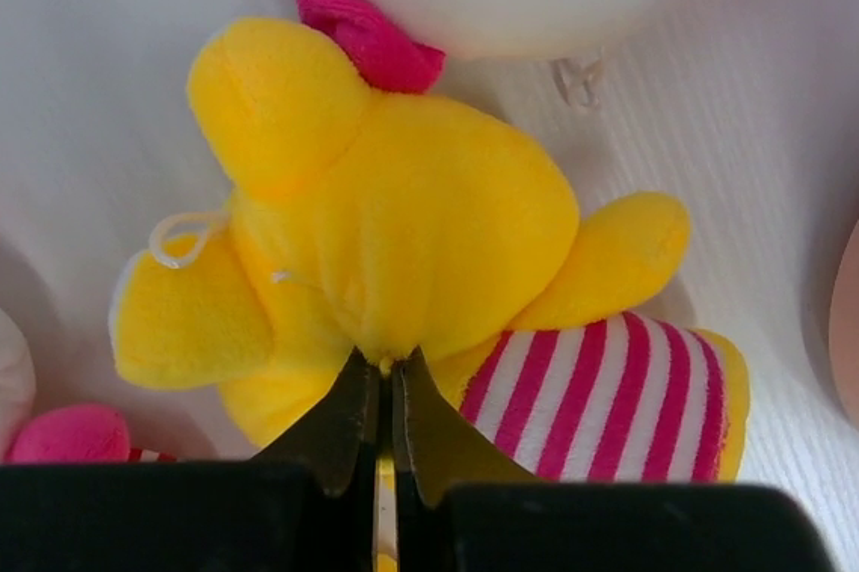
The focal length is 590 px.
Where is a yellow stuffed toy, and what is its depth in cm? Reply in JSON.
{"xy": [391, 224], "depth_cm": 12.7}
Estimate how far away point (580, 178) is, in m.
0.193
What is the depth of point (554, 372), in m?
0.147
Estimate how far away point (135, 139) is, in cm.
18.8
